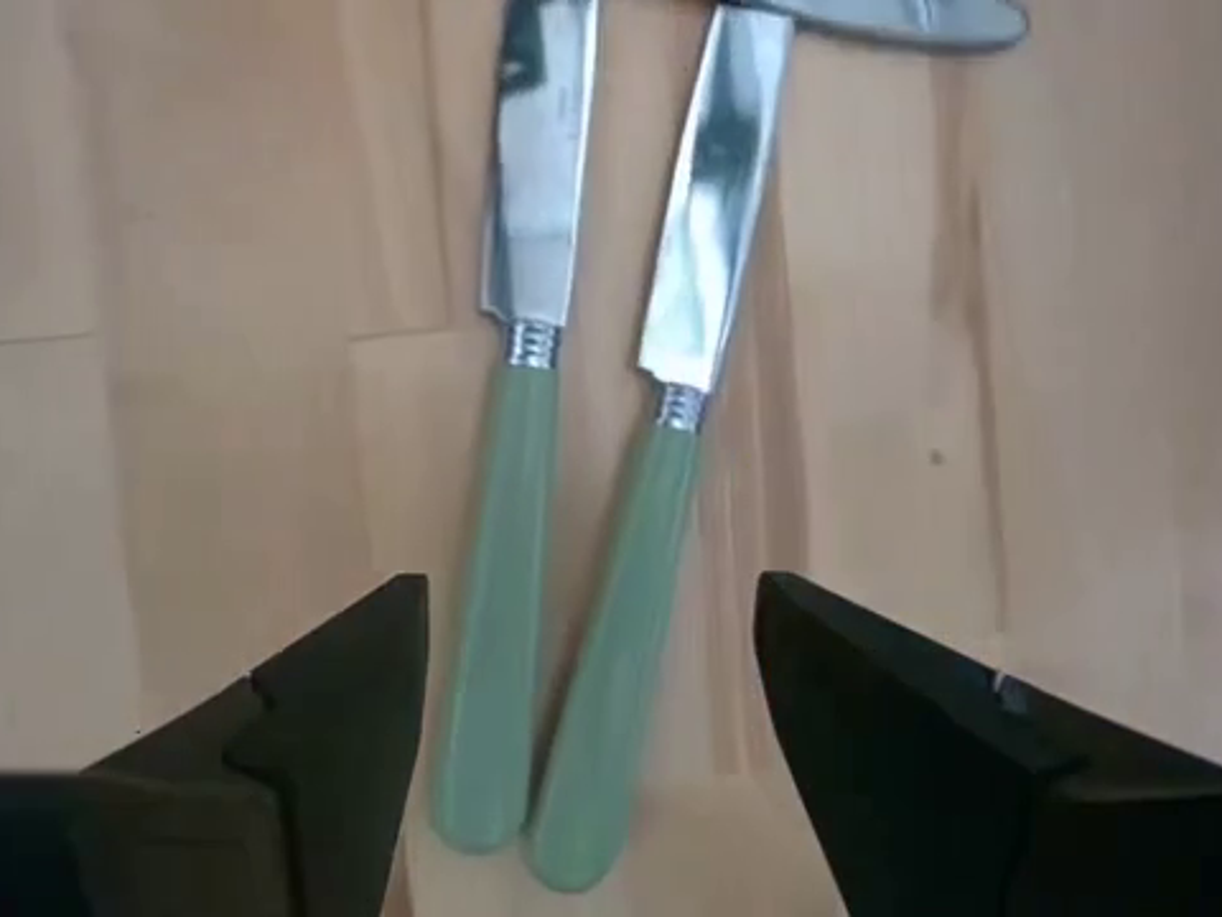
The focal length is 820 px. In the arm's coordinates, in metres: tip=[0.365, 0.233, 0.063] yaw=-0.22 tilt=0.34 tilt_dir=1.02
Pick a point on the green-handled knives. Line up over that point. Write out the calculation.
Green-handled knives: pixel (619, 638)
Spot straight below the gripper: (539, 547)
Offset right in the image ≈ 0.016 m
Offset up in the image ≈ -0.018 m
Image right, in the arm's axes = (cos(yaw), sin(yaw)) = (cos(-0.22), sin(-0.22)) = (0.976, -0.218)
Image up, in the arm's axes = (-sin(yaw), cos(yaw)) = (0.218, 0.976)
Move = offset right × image right + offset up × image up = 0.016 × (0.976, -0.218) + (-0.018) × (0.218, 0.976) = (0.012, -0.021) m
New position = tip + move = (0.365, 0.233) + (0.012, -0.021) = (0.377, 0.212) m
Length of the move = √(0.012² + (-0.021)²) = 0.024 m
Lined up already (within 0.02 m)? 0.024 ≥ 0.02, so no
